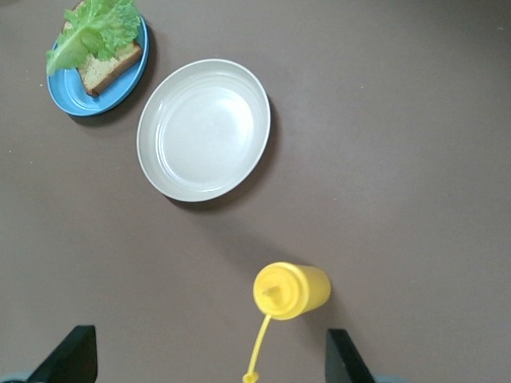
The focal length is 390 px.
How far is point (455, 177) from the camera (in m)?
0.417
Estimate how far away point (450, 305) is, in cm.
39.6
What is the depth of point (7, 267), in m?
0.640
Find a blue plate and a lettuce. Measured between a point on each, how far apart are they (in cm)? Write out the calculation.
Blue plate: at (70, 97), depth: about 63.7 cm
Lettuce: at (106, 21), depth: about 58.5 cm
Offset in the image plane: about 12.7 cm
Depth offset = 63.7 - 58.5 = 5.2 cm
Distance = sqrt(offset in the image plane^2 + depth offset^2) = sqrt(12.7^2 + 5.2^2) = 13.7 cm
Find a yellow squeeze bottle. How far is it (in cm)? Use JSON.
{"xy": [288, 289], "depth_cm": 31.3}
